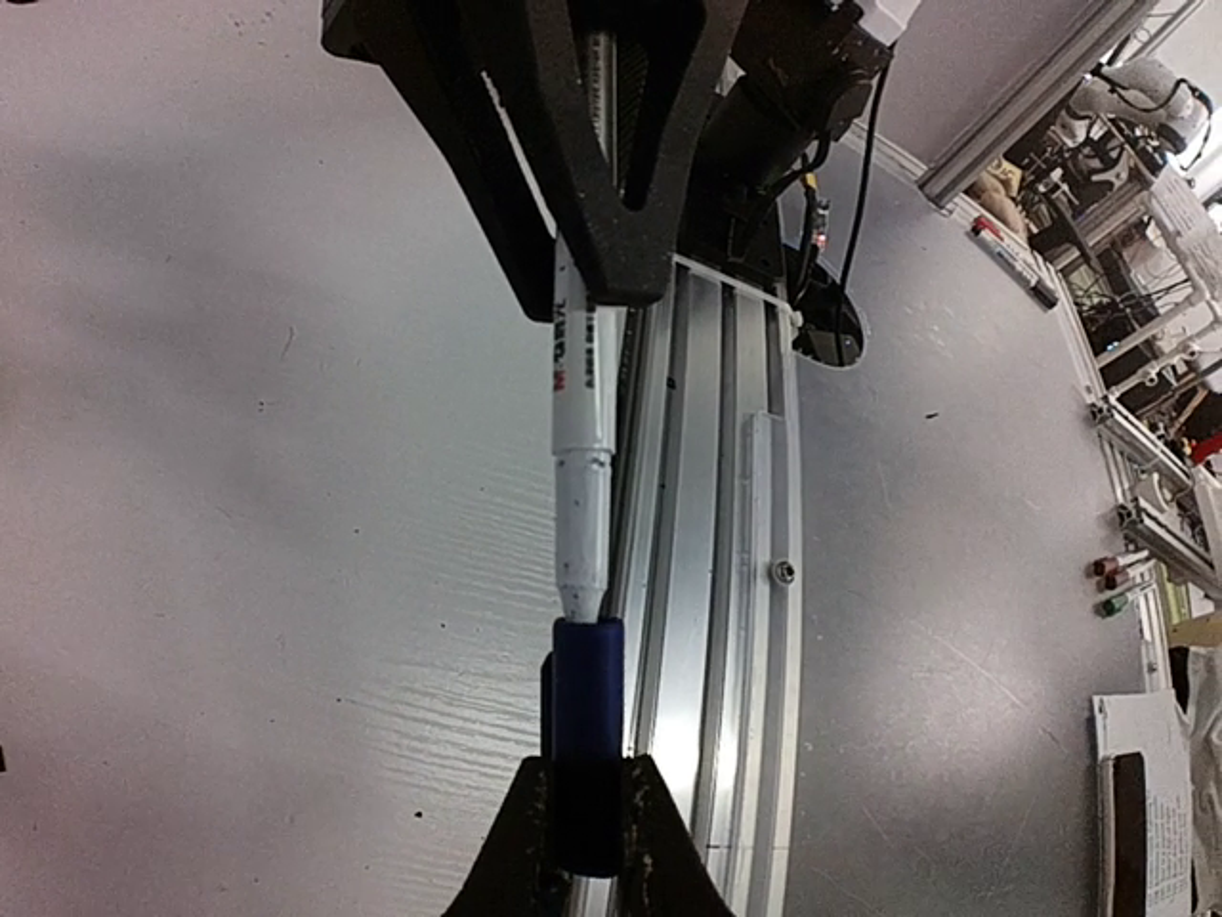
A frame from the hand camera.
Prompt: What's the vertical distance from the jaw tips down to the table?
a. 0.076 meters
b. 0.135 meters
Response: b

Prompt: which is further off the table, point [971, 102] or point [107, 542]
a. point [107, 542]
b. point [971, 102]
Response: b

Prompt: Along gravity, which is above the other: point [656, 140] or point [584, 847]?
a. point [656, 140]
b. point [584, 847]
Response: a

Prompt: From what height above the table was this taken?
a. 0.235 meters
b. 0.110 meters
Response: a

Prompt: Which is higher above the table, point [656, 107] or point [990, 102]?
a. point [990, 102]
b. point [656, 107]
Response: b

